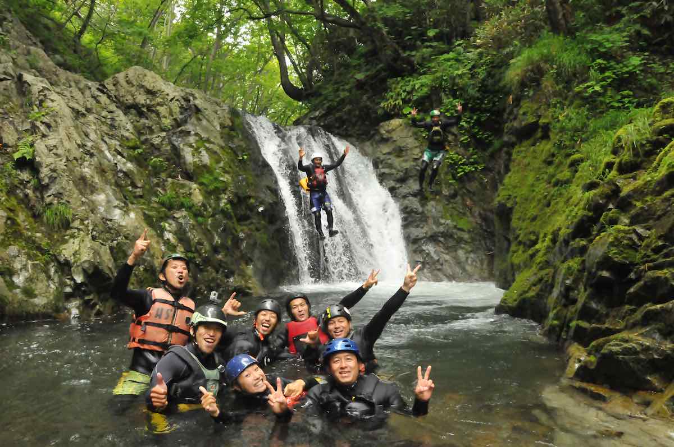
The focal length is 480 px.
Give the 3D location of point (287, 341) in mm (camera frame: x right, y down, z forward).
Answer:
(-619, 1486, 6055)

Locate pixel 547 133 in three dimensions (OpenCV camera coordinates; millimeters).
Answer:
(4666, -2001, 10633)

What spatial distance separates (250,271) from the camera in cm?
1153

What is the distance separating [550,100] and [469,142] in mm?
4340

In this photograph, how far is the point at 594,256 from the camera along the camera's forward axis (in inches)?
214

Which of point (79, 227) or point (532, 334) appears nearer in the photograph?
point (532, 334)

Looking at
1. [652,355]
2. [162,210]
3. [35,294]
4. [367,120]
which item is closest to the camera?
[652,355]

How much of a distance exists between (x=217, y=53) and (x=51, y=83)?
42.6 feet

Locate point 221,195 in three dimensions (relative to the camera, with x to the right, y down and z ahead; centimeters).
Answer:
(-287, -70, 1194)

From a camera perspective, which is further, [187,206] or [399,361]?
[187,206]

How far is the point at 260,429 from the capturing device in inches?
153

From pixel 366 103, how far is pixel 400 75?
1568 millimetres

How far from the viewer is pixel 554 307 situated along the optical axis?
639 cm

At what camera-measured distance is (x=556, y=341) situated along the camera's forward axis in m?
6.14

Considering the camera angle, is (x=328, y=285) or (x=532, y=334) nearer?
(x=532, y=334)

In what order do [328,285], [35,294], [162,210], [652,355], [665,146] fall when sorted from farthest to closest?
[328,285] → [162,210] → [35,294] → [665,146] → [652,355]

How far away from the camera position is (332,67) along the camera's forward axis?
2095cm

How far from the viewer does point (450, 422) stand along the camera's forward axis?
13.2 ft

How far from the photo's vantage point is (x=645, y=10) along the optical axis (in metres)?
9.91

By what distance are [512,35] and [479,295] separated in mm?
7605

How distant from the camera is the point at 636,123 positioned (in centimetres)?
645

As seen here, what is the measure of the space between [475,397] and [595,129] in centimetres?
638

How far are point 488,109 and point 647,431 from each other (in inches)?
498
